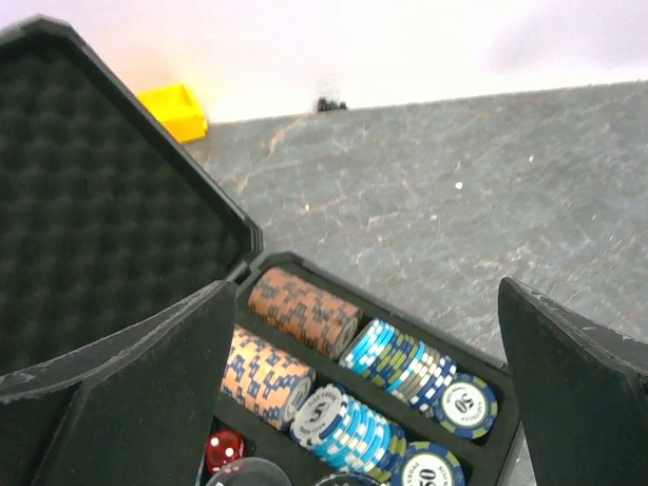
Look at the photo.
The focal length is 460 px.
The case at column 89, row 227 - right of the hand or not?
no
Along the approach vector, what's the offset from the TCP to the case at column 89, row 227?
approximately 11.3 centimetres
